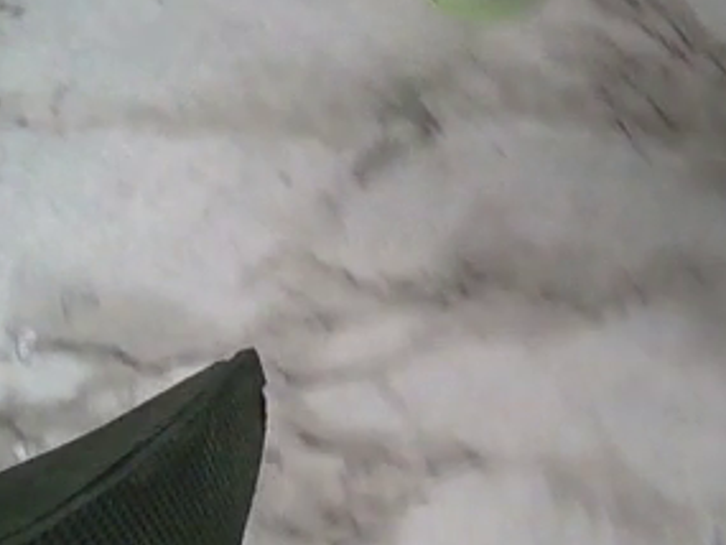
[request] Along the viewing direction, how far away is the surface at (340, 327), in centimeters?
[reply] Somewhere near 26.7 cm.
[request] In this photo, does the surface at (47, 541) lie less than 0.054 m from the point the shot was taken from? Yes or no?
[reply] No.
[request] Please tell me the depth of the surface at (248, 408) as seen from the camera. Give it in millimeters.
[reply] Looks like 149 mm.
